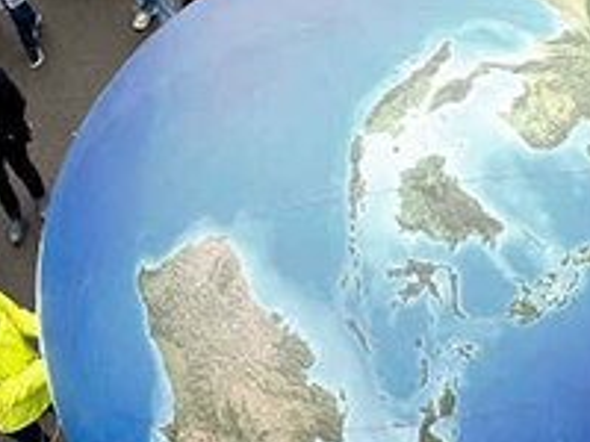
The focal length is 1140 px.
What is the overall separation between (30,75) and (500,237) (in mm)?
7881

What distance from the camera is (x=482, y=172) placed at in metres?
4.48

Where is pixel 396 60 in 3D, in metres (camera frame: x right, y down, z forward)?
(0.43, -0.67, 4.77)

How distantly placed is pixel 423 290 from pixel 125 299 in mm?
1295

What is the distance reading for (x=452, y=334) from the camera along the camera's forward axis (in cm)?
435

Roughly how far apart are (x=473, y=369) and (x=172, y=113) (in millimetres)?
1738

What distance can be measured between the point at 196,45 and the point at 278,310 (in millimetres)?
1445

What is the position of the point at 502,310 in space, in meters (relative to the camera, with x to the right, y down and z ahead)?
(0.80, 0.35, 4.35)

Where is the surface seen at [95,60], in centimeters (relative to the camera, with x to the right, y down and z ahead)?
(-187, -155, 1146)

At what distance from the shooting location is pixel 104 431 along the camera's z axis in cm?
514

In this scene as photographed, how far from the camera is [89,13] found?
12031 millimetres

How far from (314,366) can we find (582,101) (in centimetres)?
157

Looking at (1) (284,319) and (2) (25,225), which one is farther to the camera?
(2) (25,225)

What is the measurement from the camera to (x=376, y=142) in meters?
4.58

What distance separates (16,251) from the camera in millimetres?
9906

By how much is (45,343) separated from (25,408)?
184 cm

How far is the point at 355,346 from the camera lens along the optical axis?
442 centimetres

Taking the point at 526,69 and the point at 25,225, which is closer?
the point at 526,69

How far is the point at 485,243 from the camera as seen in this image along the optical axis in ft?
14.4

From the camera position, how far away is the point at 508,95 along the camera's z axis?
4659 millimetres
